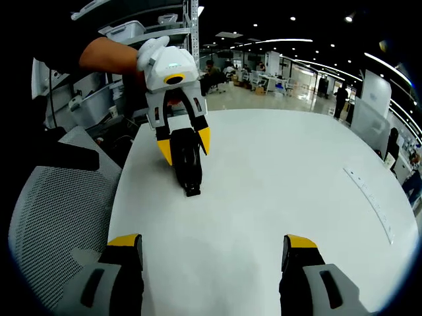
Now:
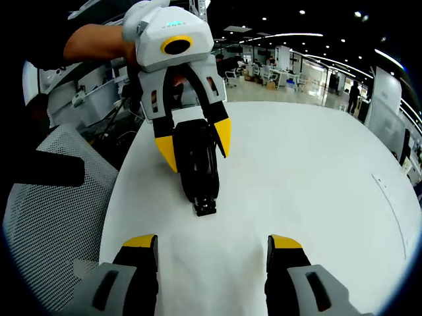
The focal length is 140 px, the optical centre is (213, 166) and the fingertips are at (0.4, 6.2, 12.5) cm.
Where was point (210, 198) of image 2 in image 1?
[196, 183]
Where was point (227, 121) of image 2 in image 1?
[208, 129]
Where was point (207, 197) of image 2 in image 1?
[194, 183]
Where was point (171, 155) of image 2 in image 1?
[168, 153]
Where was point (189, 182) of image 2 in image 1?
[181, 172]
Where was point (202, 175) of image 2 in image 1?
[190, 166]
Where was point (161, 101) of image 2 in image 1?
[161, 115]
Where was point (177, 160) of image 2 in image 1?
[172, 156]
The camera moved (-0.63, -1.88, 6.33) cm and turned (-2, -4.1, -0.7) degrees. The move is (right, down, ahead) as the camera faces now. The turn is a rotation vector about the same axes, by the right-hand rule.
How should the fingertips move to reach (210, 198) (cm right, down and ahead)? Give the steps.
Match in image 1: (196, 183)
Lens distortion: small
Without the rotation = (196, 183) rotated by (2, 4.1, 0.7) degrees = (206, 178)
Parallax in y = 178 − 198 = -20 px
Pixels from centre = 178 − 166 = 12 px
Depth = (focal length × move down − pixels from centre × move ahead) ÷ parallax = (140 × (-1.88) − 12 × 6.33) ÷ (-20) = (-263.2 − 75.96) ÷ (-20) = -339.16 ÷ (-20) = 17.0 cm
Right of the camera = (x − centre x) × depth ÷ focal length = (210 − 213) × 17.0 ÷ 140 = -0.4 cm
Down from the camera = (y − centre y) × depth ÷ focal length = (198 − 166) × 17.0 ÷ 140 = 3.9 cm
From the fingertips = (right, down, depth) − fingertips = (-0.4, 3.9, 17.0) − (0.4, 6.2, 12.5) = (-0.8, -2.3, 4.5) cm
Between the fingers? no
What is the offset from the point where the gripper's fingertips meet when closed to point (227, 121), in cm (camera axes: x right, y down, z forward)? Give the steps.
Match in image 1: (208, 129)
Lens distortion: small
Without the rotation = (208, 129) rotated by (2, 4.1, 0.7) degrees = (219, 124)
Parallax in x = 219 − 227 = -8 px, too small to triangulate
Estimated depth ≈ 16.0 cm
Right of the camera ≈ 1.8 cm
Down from the camera ≈ -5.5 cm
From the fingertips = (right, down, depth) − fingertips = (1.8, -5.5, 16.0) − (0.4, 6.2, 12.5) = (1.4, -11.7, 3.5) cm
Between the fingers? no
